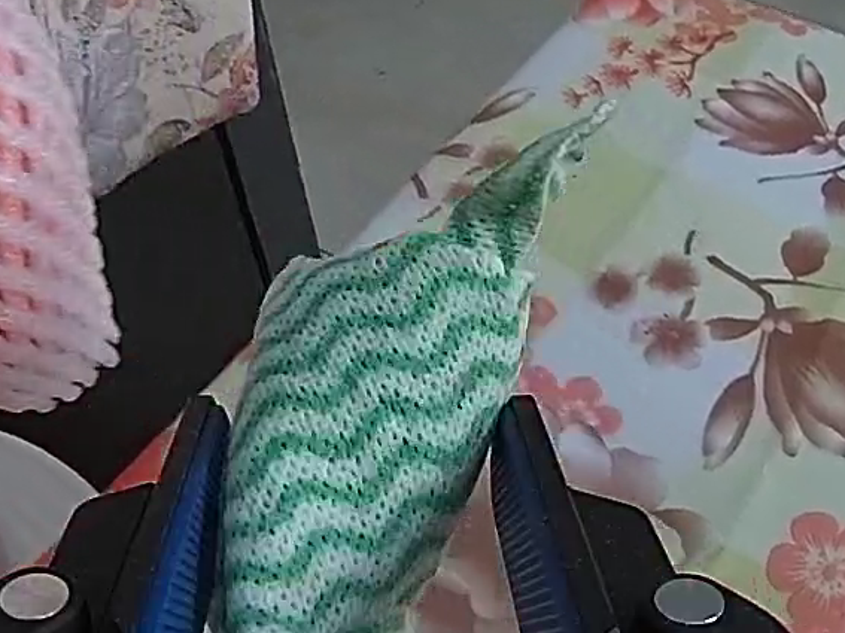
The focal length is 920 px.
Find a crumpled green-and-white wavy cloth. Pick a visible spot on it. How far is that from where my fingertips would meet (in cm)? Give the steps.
Where the fingertips would meet: pixel (364, 456), depth ≈ 12.9 cm
Crumpled green-and-white wavy cloth: pixel (368, 456), depth ≈ 10.2 cm
Forward = object depth − fingertip depth = 10.2 − 12.9 = -2.7 cm
Right of the fingertips ≈ 0.0 cm
Down from the fingertips ≈ -0.8 cm
Straight-line distance = √(forward² + right² + down²) = √((-2.7)² + 0.0² + (-0.8)²) = 2.8 cm
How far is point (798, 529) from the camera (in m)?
0.207
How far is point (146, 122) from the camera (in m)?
0.606
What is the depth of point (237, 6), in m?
0.629
